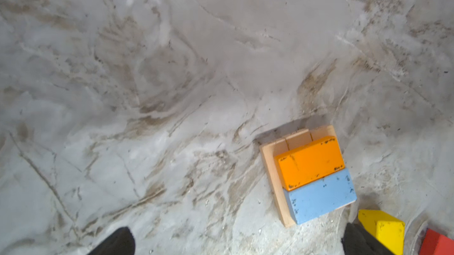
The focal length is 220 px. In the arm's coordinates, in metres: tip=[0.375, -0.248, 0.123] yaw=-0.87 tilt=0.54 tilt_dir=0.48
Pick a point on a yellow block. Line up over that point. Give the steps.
Yellow block: pixel (383, 226)
Where the gripper would land: (222, 182)
Offset right in the image ≈ 0.149 m
Offset up in the image ≈ -0.036 m
Image right, in the arm's axes = (cos(yaw), sin(yaw)) = (cos(-0.87), sin(-0.87)) = (0.645, -0.764)
Image up, in the arm's axes = (-sin(yaw), cos(yaw)) = (0.764, 0.645)
Move = offset right × image right + offset up × image up = 0.149 × (0.645, -0.764) + (-0.036) × (0.764, 0.645) = (0.069, -0.137) m
Goal = tip + move = (0.375, -0.248) + (0.069, -0.137) = (0.444, -0.385) m
Distance to move = √(0.069² + (-0.137)²) = 0.153 m
Already lined up (within 0.02 m)? 0.153 ≥ 0.02, so no
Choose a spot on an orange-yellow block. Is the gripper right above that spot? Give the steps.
Orange-yellow block: pixel (307, 163)
Where the gripper would land: (222, 182)
Offset right in the image ≈ 0.074 m
Offset up in the image ≈ 0.020 m
Image right, in the arm's axes = (cos(yaw), sin(yaw)) = (cos(-0.87), sin(-0.87)) = (0.645, -0.764)
Image up, in the arm's axes = (-sin(yaw), cos(yaw)) = (0.764, 0.645)
Move = offset right × image right + offset up × image up = 0.074 × (0.645, -0.764) + 0.020 × (0.764, 0.645) = (0.063, -0.044) m
Goal = tip + move = (0.375, -0.248) + (0.063, -0.044) = (0.438, -0.292) m
Distance to move = √(0.063² + (-0.044)²) = 0.077 m
Lined up (within 0.02 m)? 0.077 ≥ 0.02, so no
